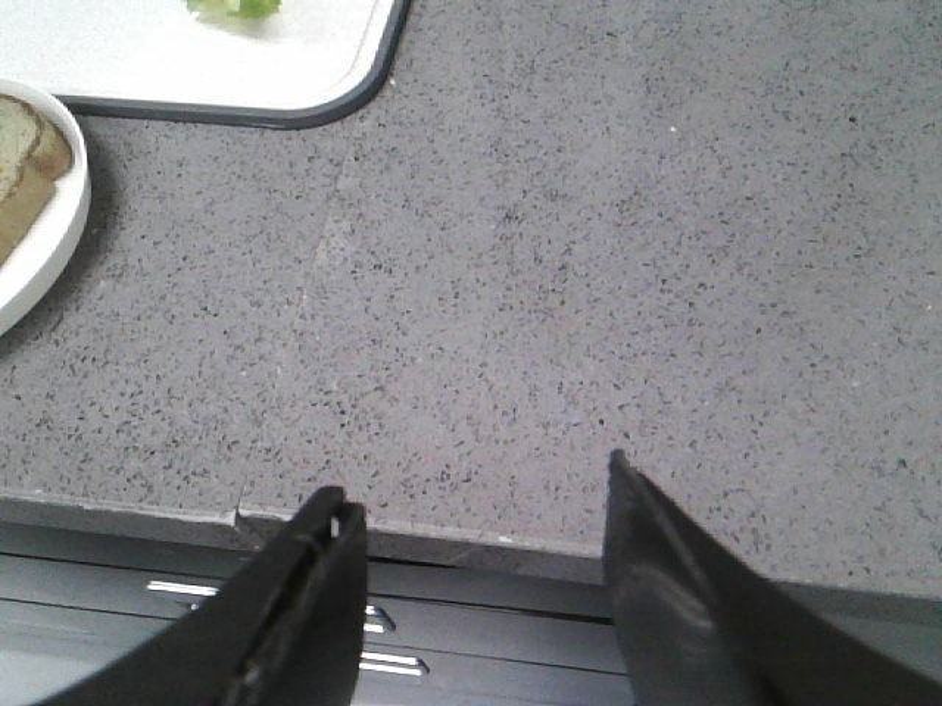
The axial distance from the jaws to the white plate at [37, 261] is 20.5 cm.
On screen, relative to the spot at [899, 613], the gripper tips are higher.
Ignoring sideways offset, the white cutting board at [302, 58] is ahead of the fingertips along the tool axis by 31.0 cm.
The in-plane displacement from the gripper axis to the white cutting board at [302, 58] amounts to 9.1 cm left and 7.3 cm up.
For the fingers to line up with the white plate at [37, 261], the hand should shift 18.8 cm left.
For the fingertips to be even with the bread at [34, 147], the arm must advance 24.3 cm.
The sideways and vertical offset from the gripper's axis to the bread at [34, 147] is 20.2 cm left and 3.4 cm up.
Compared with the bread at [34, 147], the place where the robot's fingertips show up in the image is lower.
